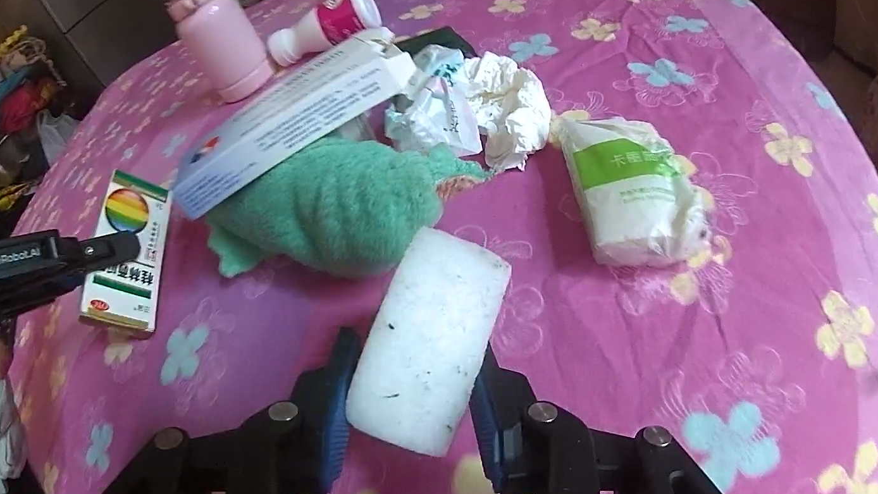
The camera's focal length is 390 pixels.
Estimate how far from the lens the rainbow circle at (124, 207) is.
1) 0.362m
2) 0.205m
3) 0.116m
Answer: 2
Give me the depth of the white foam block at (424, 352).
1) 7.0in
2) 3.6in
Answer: 2
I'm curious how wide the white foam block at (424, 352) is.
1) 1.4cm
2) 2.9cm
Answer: 2
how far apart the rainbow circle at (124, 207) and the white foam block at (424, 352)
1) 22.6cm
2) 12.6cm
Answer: 1
